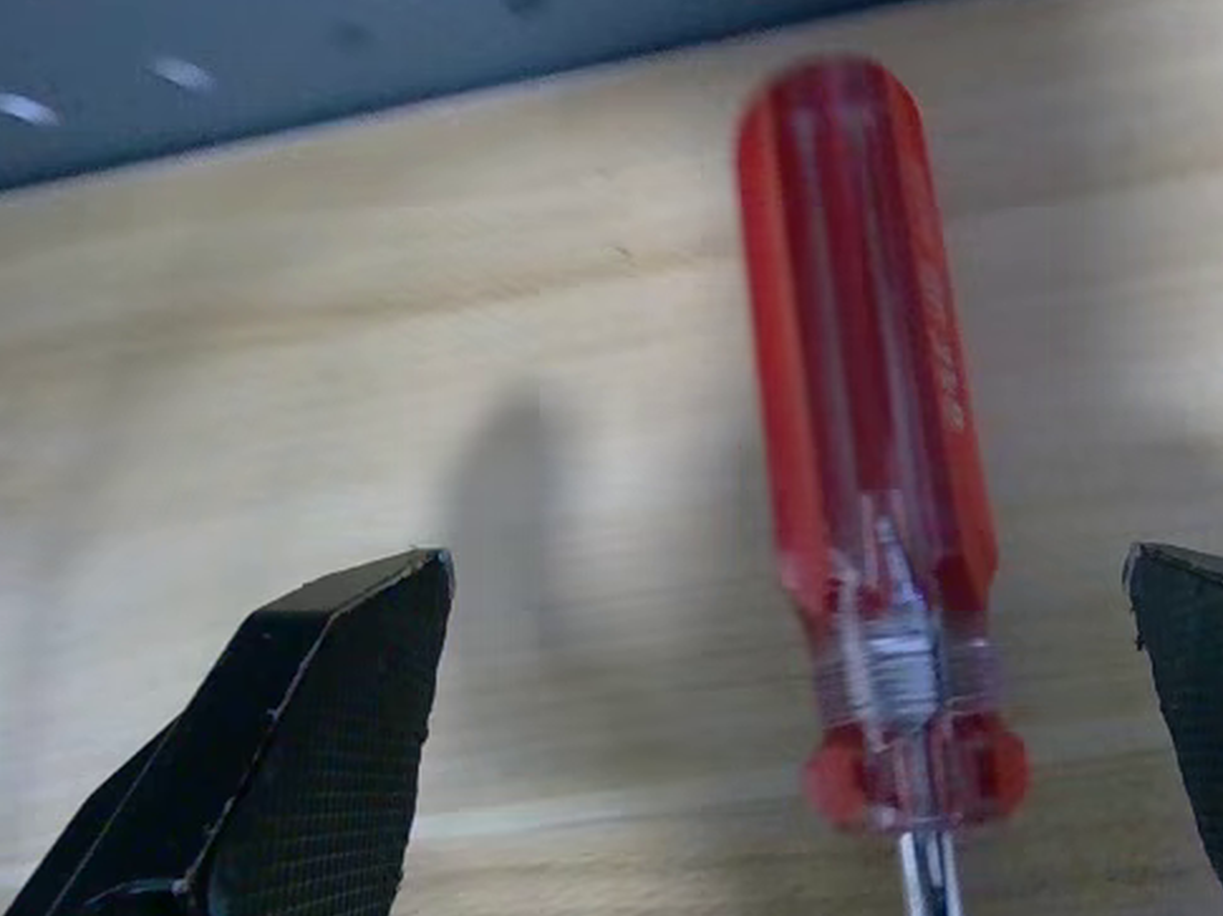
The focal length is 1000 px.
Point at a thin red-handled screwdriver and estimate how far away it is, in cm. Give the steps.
Pixel: (863, 440)
Edge pixels: (788, 590), (998, 563)
Apparent size = sqrt((998 - 788)^2 + (590 - 563)^2) = 212 px
True size ≈ 2.4 cm
Distance from the camera = focal length * true size / apparent size = 1000 * 2.4 / 212 = 11.3 cm
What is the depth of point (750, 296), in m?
0.125
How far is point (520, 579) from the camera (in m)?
0.128
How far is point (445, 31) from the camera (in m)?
0.145
